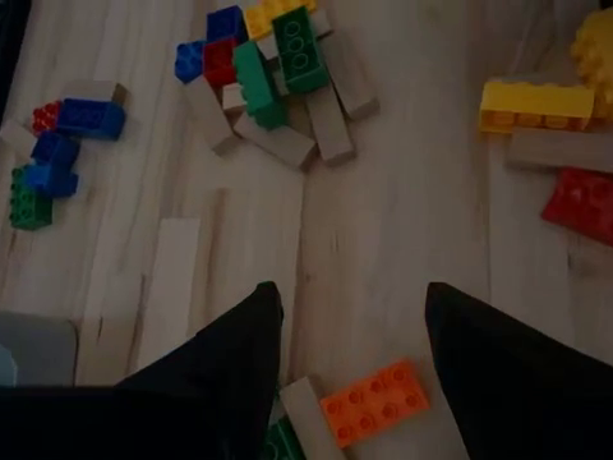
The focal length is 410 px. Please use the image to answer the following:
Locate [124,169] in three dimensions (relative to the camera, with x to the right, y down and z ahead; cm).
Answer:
(-17.7, -5.9, 40.7)

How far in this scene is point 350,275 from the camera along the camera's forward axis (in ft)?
1.001

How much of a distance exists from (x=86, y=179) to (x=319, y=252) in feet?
0.867

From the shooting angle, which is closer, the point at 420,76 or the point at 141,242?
the point at 420,76

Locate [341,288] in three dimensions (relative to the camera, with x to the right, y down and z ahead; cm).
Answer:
(2.6, 4.3, 30.5)

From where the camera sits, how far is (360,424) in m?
0.259

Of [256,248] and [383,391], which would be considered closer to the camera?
[383,391]

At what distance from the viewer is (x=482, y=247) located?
0.910 feet

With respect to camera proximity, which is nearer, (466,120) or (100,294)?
(466,120)

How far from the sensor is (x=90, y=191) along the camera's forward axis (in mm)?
417

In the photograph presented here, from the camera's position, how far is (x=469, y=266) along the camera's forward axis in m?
0.277

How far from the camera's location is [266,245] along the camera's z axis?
33.4cm

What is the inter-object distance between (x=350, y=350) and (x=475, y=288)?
9.6cm

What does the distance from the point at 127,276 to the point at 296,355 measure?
0.178 metres

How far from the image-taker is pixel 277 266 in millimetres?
327

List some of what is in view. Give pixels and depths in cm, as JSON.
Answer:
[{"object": "studded orange brick", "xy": [376, 403], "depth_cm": 26.0}]

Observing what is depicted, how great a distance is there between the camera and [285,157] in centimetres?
33.0

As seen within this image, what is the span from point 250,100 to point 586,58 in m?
0.231
